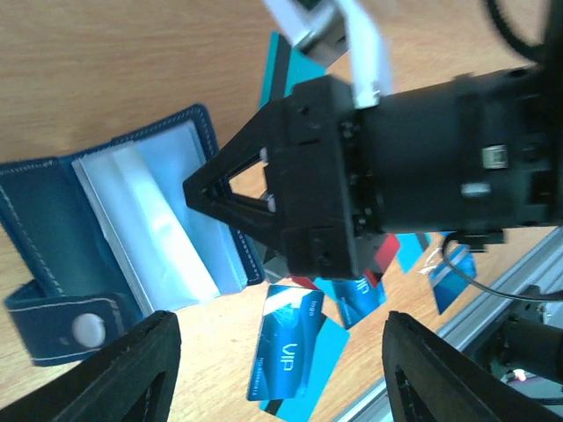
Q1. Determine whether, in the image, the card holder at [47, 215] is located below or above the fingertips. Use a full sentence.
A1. In the image, the card holder at [47, 215] is above the fingertips.

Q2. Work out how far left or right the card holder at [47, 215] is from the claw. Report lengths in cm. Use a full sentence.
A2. The side offset from the fingertips to the card holder at [47, 215] works out to 11 cm left.

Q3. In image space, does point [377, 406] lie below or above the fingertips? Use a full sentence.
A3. In the camera image, point [377, 406] is below the fingertips.

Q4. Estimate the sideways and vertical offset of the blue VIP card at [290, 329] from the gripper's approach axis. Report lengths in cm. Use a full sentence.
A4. In the gripper's frame, pointing the fingers straight at the blue VIP card at [290, 329] calls for a shift of 1 cm right and 13 cm down.

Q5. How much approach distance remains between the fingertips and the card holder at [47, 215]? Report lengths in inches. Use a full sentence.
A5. In the pointing direction, the distance still to close between the jaws and the card holder at [47, 215] is 3 in.

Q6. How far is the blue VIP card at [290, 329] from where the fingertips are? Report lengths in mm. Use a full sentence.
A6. Measured at the fingertips, my distance to the blue VIP card at [290, 329] is 180 mm.

